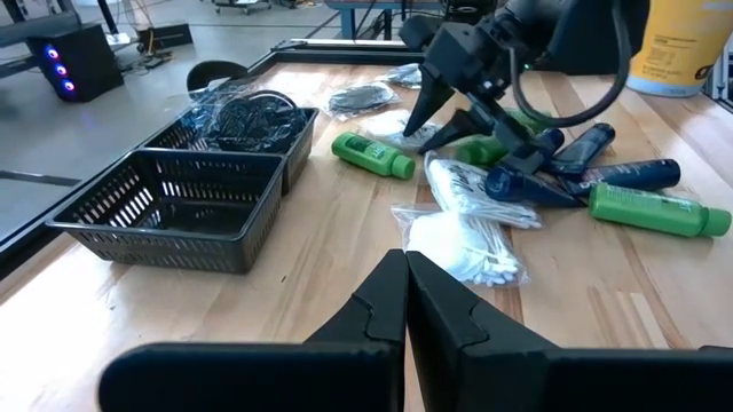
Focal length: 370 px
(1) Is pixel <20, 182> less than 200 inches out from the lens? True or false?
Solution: true
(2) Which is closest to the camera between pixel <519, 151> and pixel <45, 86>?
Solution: pixel <519, 151>
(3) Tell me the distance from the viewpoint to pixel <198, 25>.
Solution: 196.8 inches
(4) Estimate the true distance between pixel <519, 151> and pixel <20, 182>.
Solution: 117.1 inches
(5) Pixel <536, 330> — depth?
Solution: 10.0 inches
